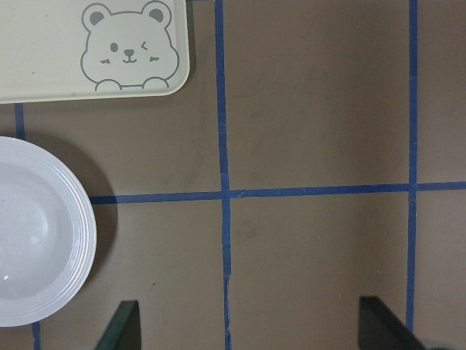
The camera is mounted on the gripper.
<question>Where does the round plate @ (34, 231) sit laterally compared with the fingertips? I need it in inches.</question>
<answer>left by 9.6</answer>
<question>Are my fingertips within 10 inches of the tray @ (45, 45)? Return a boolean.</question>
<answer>False</answer>
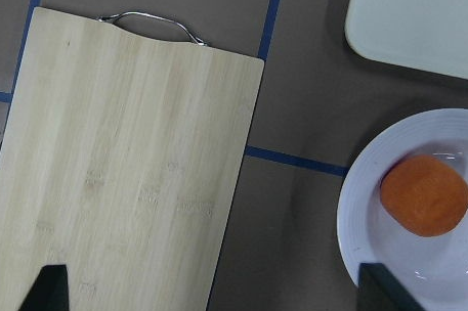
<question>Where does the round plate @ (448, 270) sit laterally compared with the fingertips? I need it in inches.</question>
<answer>right by 10.7</answer>
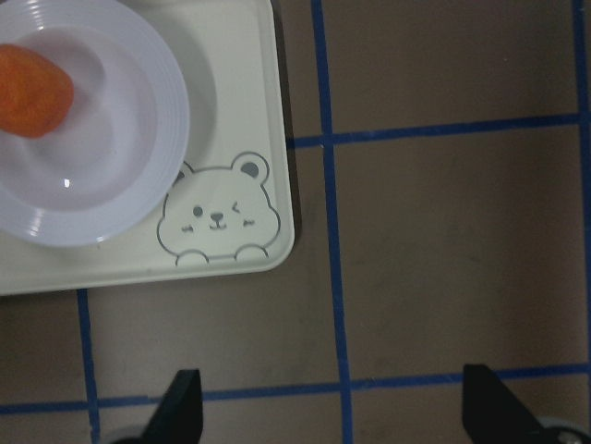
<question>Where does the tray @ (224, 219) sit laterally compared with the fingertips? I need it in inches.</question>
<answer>left by 3.2</answer>
